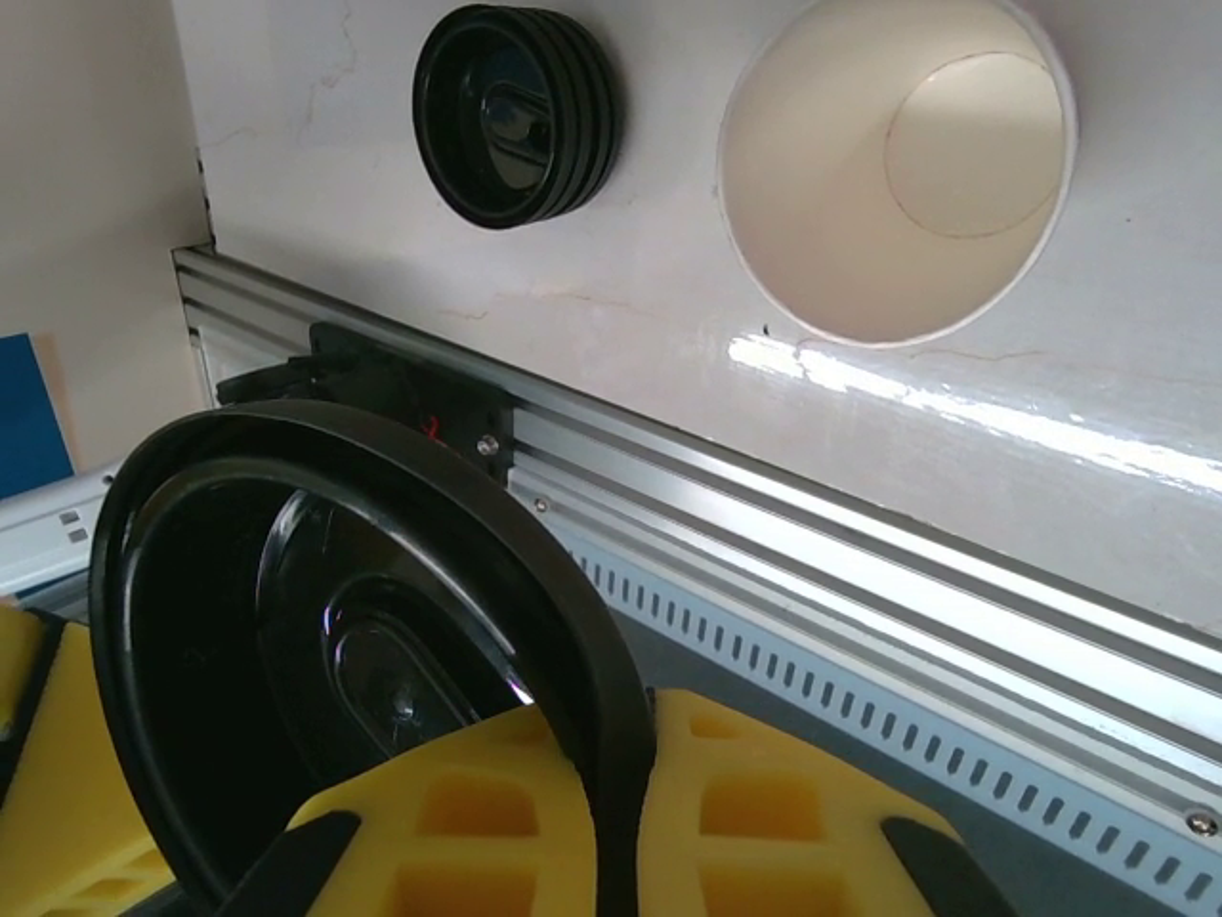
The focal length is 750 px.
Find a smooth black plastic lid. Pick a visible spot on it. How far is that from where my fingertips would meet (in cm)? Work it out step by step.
Where the fingertips would meet: at (618, 727), depth ≈ 9.4 cm
Smooth black plastic lid: at (516, 100), depth ≈ 32.7 cm
Forward = object depth - fingertip depth = 32.7 - 9.4 = 23.3 cm
Right of the fingertips ≈ -4.1 cm
Down from the fingertips ≈ -19.0 cm
Total distance = sqrt(forward^2 + right^2 + down^2) = sqrt(23.3^2 + (-4.1)^2 + (-19.0)^2) = 30.3 cm
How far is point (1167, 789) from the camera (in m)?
0.306
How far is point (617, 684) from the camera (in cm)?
7.0
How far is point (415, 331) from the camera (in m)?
0.501
